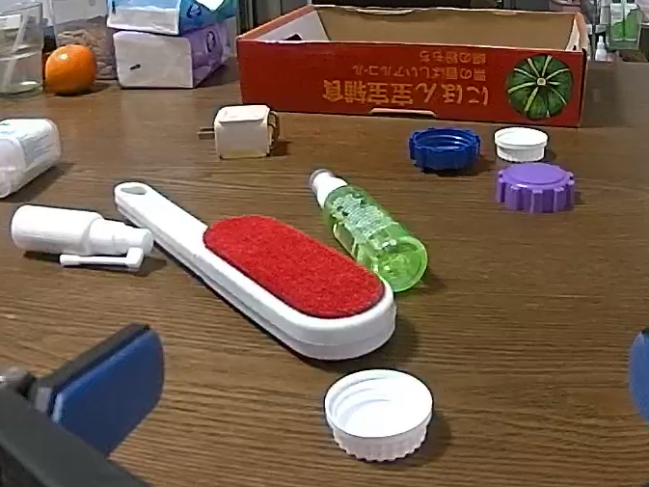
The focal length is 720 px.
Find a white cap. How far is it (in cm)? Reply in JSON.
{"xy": [378, 413], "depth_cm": 27.0}
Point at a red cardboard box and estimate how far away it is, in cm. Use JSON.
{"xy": [346, 61], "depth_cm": 65.1}
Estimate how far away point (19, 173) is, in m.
0.497
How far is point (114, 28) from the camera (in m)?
0.774
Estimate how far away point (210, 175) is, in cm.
54.0
